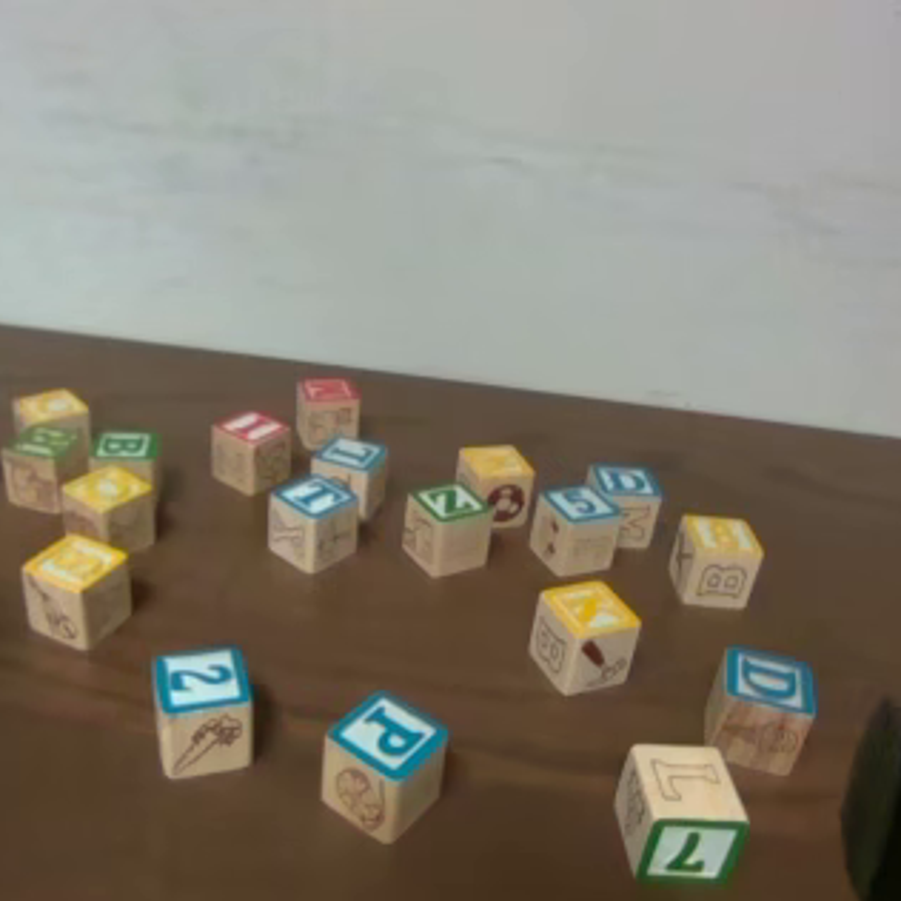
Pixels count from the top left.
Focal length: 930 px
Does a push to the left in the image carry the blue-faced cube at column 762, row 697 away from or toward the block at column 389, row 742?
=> Toward
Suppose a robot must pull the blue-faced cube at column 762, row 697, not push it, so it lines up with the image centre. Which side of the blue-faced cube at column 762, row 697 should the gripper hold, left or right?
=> Left
